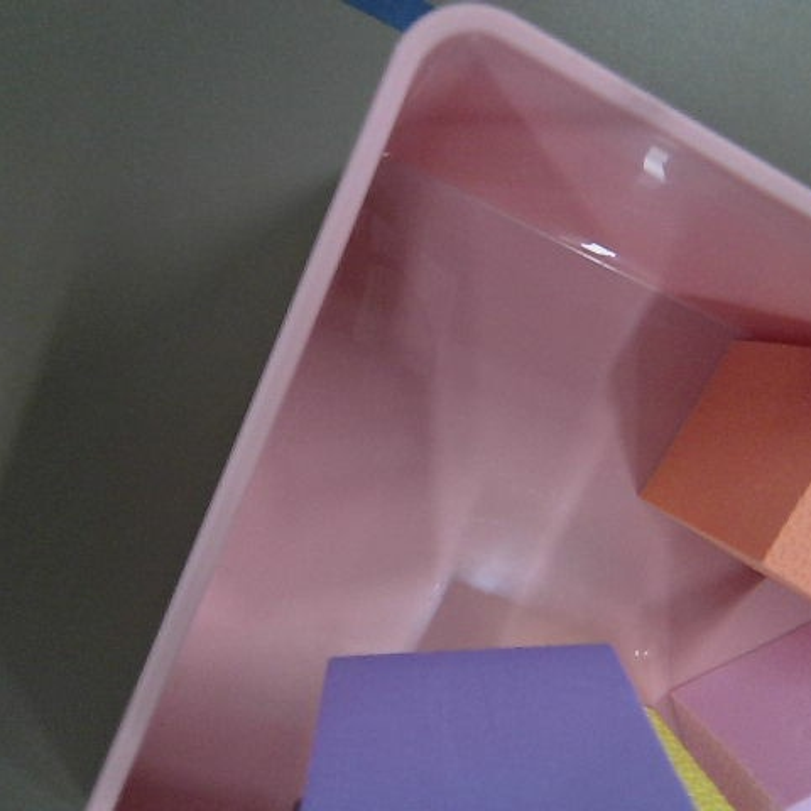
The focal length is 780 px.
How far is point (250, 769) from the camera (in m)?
0.247
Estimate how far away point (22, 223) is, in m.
0.205
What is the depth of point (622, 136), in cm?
14.2
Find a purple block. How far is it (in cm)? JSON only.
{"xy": [519, 727], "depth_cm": 13.2}
